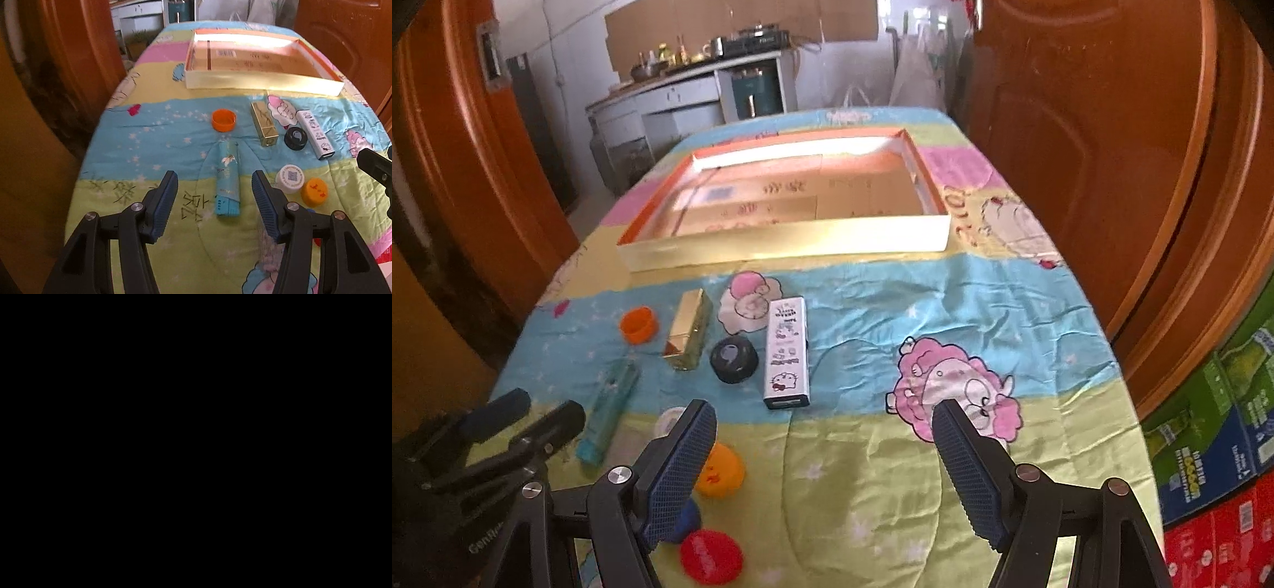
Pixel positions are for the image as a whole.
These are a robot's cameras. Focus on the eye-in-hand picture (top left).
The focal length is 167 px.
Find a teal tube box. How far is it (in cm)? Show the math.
Location: (227, 177)
Edges: (216, 176), (239, 176)
Apparent size = 239 - 216 = 23 px
Real size ~ 2.2 cm
Distance from the camera = focal length * real size / apparent size = 167 * 2.2 / 23 = 16.0 cm
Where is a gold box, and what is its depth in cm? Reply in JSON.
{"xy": [264, 124], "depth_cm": 19.2}
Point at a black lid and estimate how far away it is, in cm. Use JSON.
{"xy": [295, 138], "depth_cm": 18.4}
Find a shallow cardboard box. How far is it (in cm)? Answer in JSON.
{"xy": [260, 81], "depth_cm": 24.7}
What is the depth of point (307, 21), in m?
0.75
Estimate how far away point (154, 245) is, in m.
0.12
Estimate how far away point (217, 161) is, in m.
0.18
